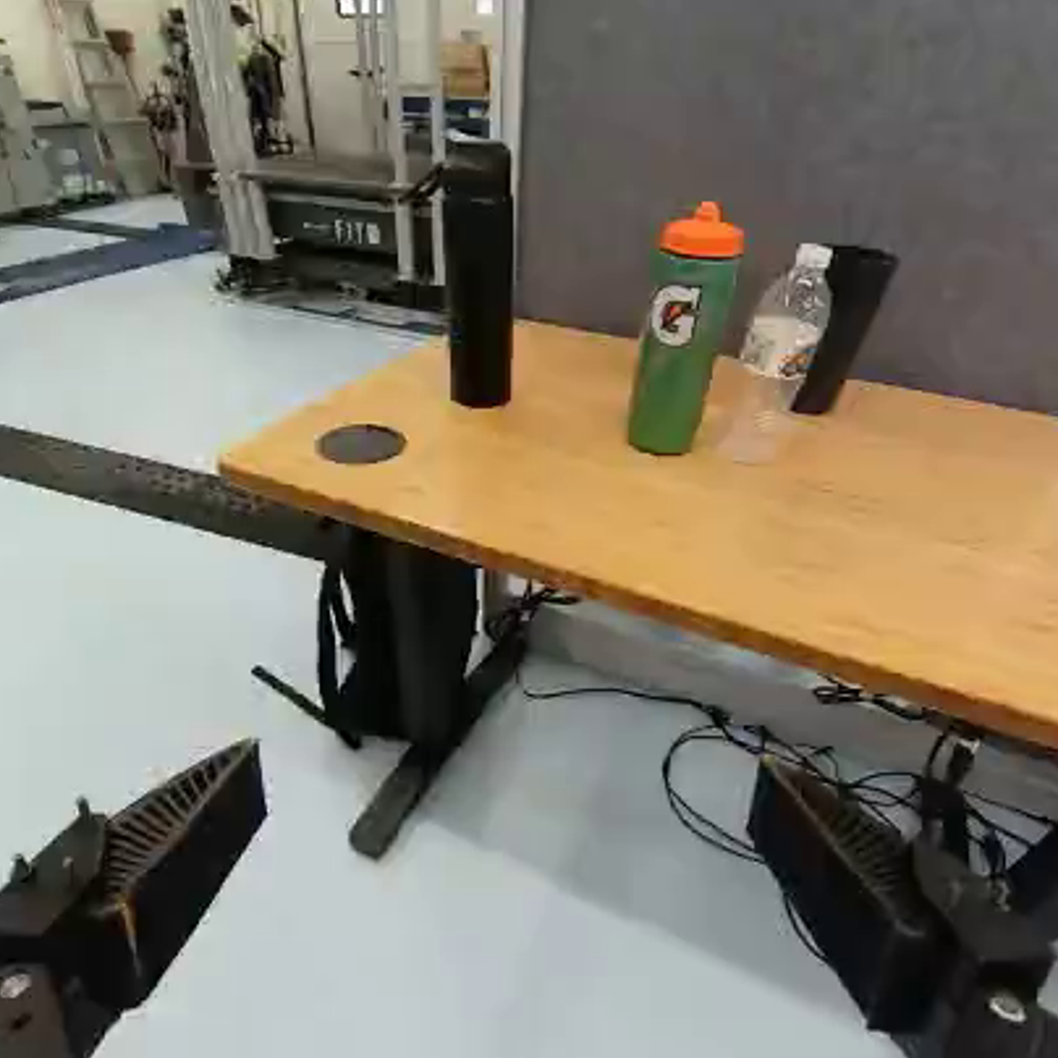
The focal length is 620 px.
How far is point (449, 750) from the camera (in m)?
1.12
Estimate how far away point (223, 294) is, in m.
3.44
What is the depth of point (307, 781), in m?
1.09
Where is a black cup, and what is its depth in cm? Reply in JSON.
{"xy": [862, 271], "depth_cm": 62.9}
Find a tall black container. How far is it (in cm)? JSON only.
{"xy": [477, 213], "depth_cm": 58.6}
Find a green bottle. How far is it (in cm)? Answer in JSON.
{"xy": [695, 273], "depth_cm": 53.0}
